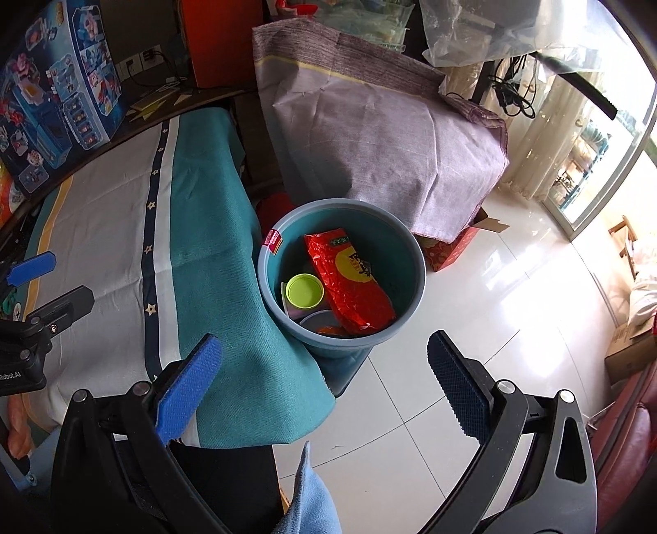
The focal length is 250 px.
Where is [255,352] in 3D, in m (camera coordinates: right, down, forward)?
(-0.069, 0.088, 0.234)

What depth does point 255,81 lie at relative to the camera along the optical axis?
20.65 inches

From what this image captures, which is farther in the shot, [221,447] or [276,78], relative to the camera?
[276,78]

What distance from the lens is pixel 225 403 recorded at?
0.207 metres

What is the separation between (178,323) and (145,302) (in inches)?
2.35

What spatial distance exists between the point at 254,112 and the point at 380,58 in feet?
1.189

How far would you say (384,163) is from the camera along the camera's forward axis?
0.406 m

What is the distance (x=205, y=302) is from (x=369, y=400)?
56.7 centimetres

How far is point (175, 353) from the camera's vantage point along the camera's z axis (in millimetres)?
220

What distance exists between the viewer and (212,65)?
0.459 metres

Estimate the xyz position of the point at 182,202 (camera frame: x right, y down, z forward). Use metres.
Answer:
(-0.212, -0.093, 0.326)

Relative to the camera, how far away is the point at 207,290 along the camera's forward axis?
26.1 cm

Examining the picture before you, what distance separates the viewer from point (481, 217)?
25.36 inches

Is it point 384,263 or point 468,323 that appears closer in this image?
point 384,263

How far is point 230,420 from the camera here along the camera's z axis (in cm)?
20.1

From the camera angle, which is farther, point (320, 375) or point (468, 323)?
point (468, 323)

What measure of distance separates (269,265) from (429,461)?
27.90 inches
